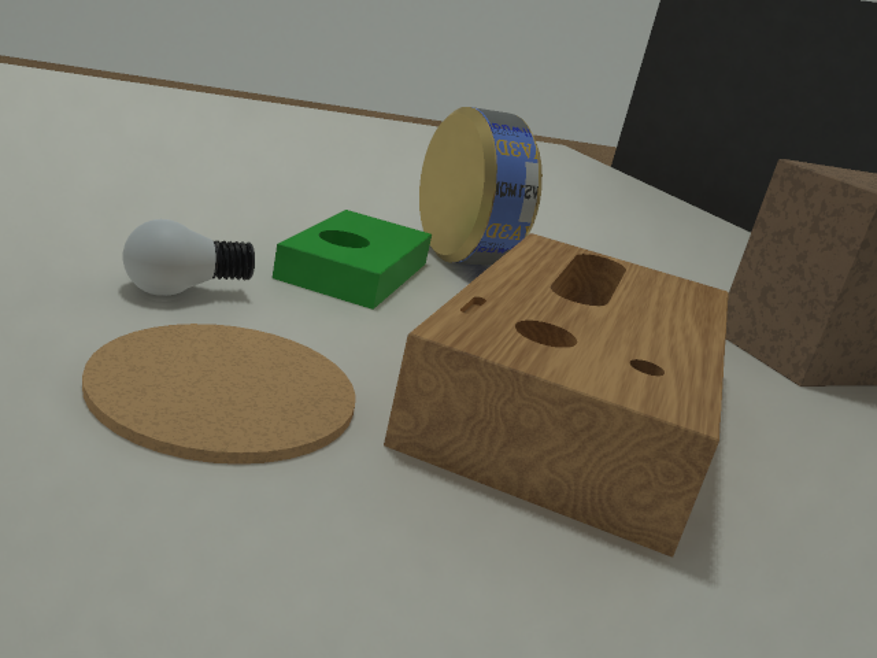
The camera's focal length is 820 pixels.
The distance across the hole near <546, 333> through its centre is 0.8 in.
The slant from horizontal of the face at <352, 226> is 2 deg.
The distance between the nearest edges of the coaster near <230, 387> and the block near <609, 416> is 0.6 in.
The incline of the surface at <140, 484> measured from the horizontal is 0 deg.
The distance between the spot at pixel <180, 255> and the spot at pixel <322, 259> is 2.8 in.
